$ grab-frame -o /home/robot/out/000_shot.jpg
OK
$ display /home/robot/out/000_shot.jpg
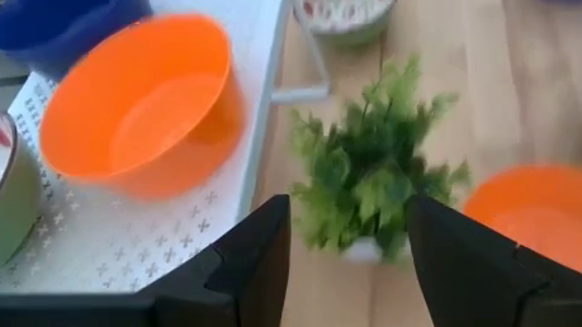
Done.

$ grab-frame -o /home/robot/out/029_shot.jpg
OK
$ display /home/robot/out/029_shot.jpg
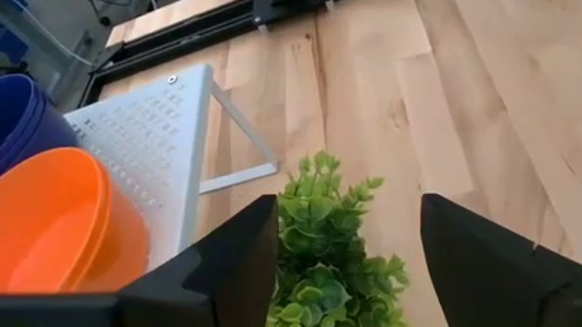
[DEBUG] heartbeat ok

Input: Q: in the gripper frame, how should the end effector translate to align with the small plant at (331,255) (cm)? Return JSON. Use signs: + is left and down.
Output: {"left_cm": 0.2, "down_cm": 8.0}
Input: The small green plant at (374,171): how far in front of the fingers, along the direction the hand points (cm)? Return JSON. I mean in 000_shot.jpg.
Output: {"result_cm": 11.2}
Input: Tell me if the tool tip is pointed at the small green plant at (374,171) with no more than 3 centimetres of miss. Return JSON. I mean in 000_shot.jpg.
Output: {"result": false}
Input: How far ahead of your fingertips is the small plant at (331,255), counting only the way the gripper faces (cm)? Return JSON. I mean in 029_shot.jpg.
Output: {"result_cm": 9.6}
